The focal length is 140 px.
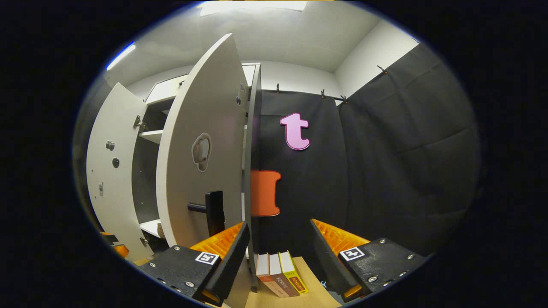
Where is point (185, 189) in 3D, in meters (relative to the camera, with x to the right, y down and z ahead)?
(-0.081, 0.033, 0.101)

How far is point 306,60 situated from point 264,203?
2075mm

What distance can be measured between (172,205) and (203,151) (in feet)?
0.27

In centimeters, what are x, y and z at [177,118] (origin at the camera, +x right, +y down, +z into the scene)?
(-8.0, -3.7, 8.6)

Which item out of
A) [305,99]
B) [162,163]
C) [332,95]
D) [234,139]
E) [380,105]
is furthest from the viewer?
[332,95]

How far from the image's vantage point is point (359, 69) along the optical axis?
100.4cm

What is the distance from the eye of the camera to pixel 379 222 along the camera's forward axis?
45.4 centimetres

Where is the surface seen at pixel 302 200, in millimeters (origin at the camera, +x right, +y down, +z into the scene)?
(155, 274, 727)

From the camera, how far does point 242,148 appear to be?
353 millimetres

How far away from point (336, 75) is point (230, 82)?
1.97 m

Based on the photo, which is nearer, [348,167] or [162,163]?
[162,163]

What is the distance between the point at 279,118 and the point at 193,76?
2.541 feet

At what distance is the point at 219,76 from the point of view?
15.9 centimetres

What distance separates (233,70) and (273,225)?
2.682 feet

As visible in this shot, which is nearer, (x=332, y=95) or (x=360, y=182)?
(x=360, y=182)

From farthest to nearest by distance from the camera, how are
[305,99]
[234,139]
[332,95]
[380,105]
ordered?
[332,95]
[305,99]
[380,105]
[234,139]

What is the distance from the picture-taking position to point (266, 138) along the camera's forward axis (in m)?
0.81

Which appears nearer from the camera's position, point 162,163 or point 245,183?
point 162,163

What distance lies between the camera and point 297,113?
0.86m

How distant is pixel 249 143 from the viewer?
325mm

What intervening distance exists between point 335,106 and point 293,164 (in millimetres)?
583

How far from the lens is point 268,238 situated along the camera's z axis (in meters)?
0.69

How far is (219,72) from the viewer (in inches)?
6.08
